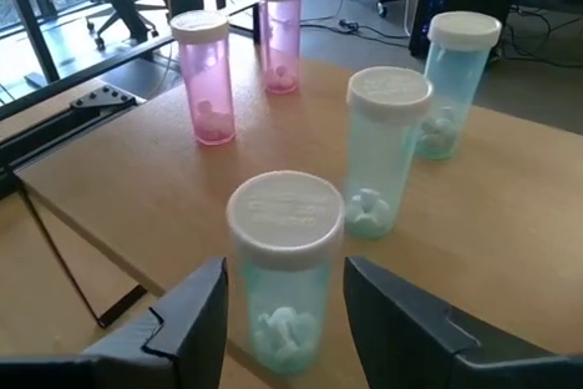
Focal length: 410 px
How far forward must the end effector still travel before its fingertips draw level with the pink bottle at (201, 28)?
9.5 centimetres
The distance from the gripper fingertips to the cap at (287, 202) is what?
2.1 centimetres
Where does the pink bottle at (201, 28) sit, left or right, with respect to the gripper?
Left
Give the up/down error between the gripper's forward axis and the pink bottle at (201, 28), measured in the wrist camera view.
Up: 6.5 centimetres
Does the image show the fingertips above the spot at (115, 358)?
Yes
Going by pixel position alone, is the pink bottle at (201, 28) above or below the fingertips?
Above
